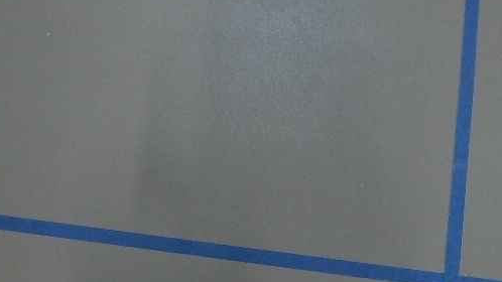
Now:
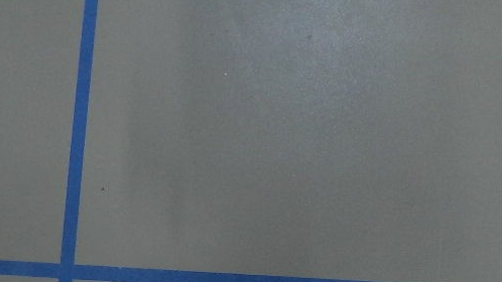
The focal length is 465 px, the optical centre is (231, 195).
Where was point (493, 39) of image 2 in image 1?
[291, 31]
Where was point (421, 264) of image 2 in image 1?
[203, 224]
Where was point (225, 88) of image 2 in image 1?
[47, 48]
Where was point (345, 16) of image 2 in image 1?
out of view
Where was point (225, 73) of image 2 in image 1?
[49, 34]
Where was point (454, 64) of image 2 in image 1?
[254, 49]
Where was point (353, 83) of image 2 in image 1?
[164, 56]
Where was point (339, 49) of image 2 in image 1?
[155, 25]
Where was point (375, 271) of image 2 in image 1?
[161, 228]
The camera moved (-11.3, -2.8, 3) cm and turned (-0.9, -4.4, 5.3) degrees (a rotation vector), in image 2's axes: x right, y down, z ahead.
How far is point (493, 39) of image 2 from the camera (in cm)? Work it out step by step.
Match in image 1: (291, 31)
Lens distortion: small
With the camera's turn undone = (291, 31) rotated by (0.9, 4.4, -5.3) degrees = (312, 14)
Shift in x = 312 - 493 = -181 px
Pixels from centre = 312 - 231 = 81 px
Depth = (focal length * move right - pixels from centre * move ahead) / shift = (465 * (-11.3) - 81 * 3) / (-181) = (-5254.5 - 243) / (-181) = -5497.5 / (-181) = 30.4 cm
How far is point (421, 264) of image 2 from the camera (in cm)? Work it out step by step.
Match in image 1: (203, 224)
Lens distortion: small
With the camera's turn undone = (203, 224) rotated by (0.9, 4.4, -5.3) degrees = (241, 217)
Shift in x = 241 - 421 = -180 px
Pixels from centre = 241 - 231 = 10 px
Depth = (focal length * move right - pixels from centre * move ahead) / shift = (465 * (-11.3) - 10 * 3) / (-180) = (-5254.5 - 30) / (-180) = -5284.5 / (-180) = 29.4 cm
